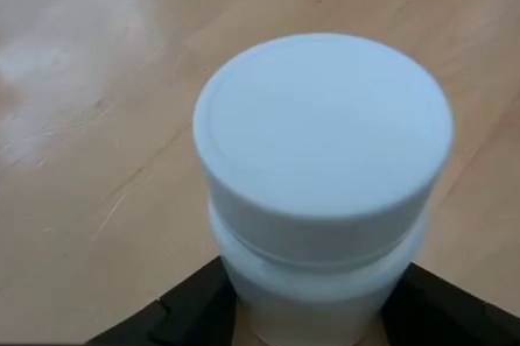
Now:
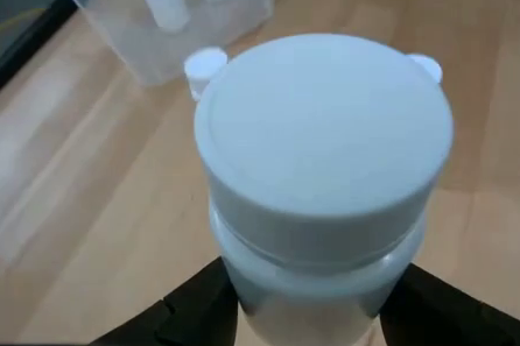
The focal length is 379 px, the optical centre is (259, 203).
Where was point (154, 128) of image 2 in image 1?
out of view
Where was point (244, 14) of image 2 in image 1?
out of view
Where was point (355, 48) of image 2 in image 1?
moved
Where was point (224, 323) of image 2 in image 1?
on the gripper
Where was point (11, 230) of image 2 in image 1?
out of view
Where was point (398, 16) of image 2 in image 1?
out of view
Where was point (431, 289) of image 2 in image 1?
on the gripper
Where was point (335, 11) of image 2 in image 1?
out of view
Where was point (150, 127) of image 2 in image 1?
out of view
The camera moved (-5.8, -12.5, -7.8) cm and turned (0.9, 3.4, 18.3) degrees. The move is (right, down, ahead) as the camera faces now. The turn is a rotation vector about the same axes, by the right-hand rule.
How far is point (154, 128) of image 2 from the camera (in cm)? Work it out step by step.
Match in image 1: out of view, so can't triangulate
Depth by eye ≈ 37.6 cm
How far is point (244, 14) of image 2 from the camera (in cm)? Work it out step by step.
Match in image 1: out of view, so can't triangulate
Depth by eye ≈ 40.3 cm
